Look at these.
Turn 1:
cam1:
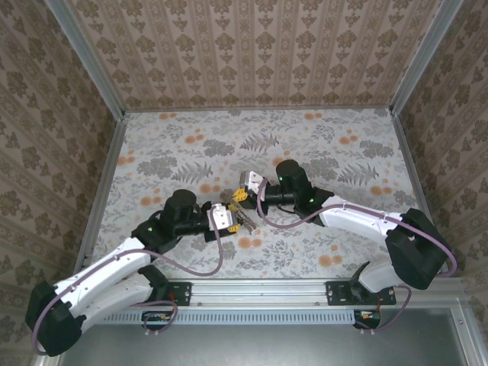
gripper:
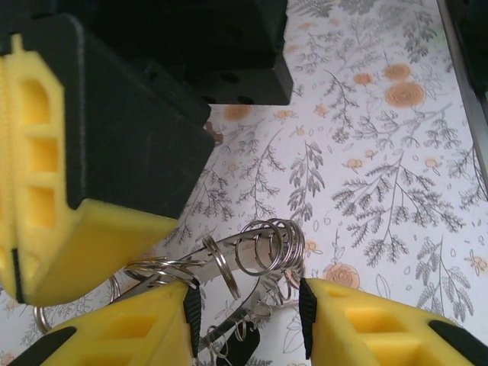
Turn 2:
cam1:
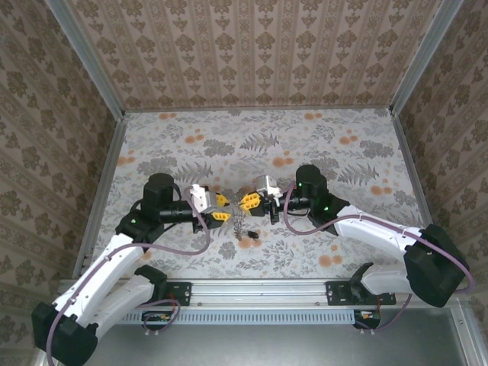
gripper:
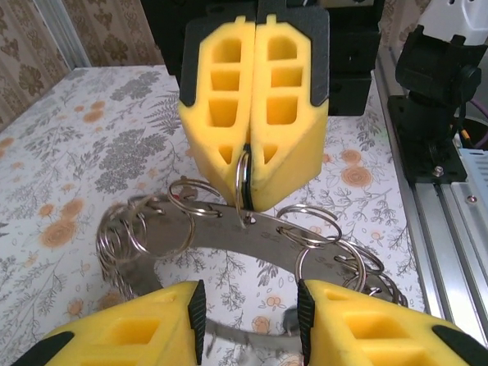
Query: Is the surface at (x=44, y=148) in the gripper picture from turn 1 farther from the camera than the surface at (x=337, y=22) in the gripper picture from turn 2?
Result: No.
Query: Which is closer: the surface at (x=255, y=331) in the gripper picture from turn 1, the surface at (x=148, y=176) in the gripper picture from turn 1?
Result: surface at (x=148, y=176) in the gripper picture from turn 1
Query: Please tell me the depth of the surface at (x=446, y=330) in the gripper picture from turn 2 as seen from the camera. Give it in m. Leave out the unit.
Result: 0.063
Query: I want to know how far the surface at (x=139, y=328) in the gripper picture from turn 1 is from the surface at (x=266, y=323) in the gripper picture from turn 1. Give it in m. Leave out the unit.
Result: 0.191
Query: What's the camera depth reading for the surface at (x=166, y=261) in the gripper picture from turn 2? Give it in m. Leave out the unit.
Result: 0.368
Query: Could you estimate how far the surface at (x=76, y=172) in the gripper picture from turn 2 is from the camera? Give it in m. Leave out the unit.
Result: 0.500
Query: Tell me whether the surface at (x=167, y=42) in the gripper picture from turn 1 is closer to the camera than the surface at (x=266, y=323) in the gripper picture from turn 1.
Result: Yes.
